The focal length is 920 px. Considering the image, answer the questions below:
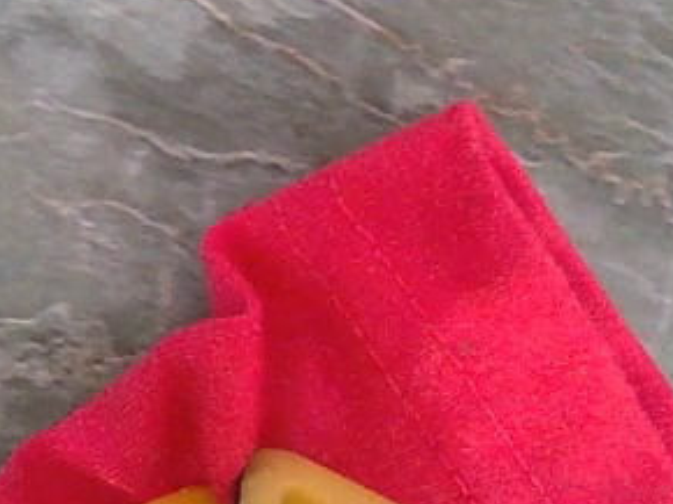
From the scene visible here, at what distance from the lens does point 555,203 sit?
0.320 feet

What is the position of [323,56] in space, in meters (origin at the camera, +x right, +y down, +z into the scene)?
(-0.001, -0.020, 0.093)

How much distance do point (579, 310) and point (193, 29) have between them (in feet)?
0.16

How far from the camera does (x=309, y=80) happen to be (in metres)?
0.09

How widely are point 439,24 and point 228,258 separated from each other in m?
0.03

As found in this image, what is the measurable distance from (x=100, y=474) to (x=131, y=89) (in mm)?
39

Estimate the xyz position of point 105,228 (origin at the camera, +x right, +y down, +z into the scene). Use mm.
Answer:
(-24, -2, 93)

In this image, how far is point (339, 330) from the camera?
0.312 ft

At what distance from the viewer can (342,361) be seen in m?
0.10

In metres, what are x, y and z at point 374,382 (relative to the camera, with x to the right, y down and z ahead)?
(0.004, 0.013, 0.096)

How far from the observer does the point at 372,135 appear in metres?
0.10

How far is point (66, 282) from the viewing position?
9.4cm

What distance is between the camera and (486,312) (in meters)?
0.10

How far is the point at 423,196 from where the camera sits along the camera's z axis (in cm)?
9.4

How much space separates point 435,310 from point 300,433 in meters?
0.02

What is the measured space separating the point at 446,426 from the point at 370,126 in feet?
0.10

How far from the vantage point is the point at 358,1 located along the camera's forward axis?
0.09 metres

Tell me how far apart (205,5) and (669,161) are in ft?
0.17
